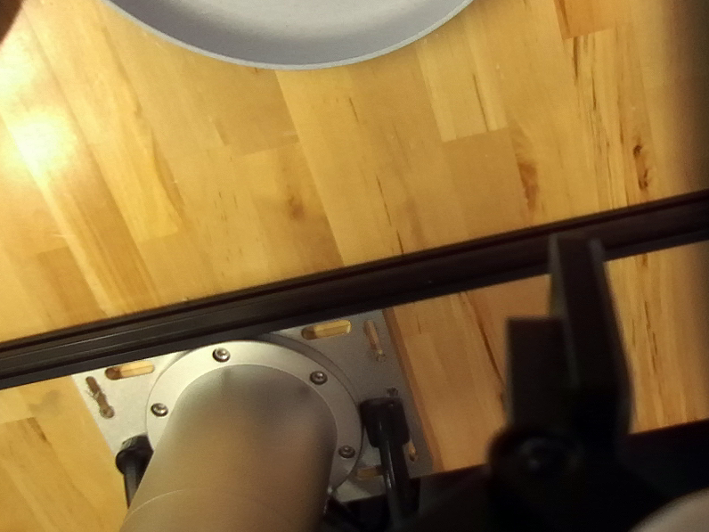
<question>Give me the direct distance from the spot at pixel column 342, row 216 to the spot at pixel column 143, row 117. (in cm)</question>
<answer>11 cm</answer>
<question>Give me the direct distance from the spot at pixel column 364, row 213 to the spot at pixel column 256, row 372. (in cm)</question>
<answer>11 cm</answer>
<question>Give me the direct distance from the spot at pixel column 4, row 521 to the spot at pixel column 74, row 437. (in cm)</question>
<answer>9 cm</answer>
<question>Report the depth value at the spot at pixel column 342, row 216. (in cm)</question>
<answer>51 cm</answer>
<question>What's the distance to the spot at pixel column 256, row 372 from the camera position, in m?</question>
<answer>0.53 m</answer>
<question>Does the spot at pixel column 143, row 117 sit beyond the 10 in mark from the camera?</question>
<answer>yes</answer>
